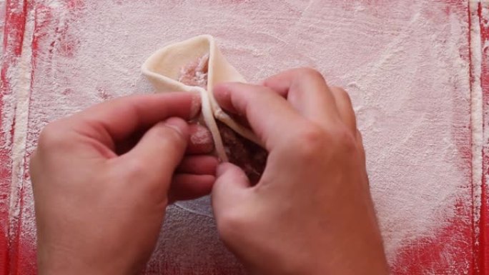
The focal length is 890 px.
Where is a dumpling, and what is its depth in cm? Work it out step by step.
Position in the image: (201, 79)
Edge pixels: (171, 45), (260, 175)
Apparent size = √((260 - 171)² + (175 - 45)²) = 158 px
Actual size ≈ 8.5 cm
Depth = focal length · actual size / apparent size = 890 · 8.5 / 158 = 47.9 cm
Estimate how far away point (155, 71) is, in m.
0.49
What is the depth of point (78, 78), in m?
0.51
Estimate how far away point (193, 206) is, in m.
0.49
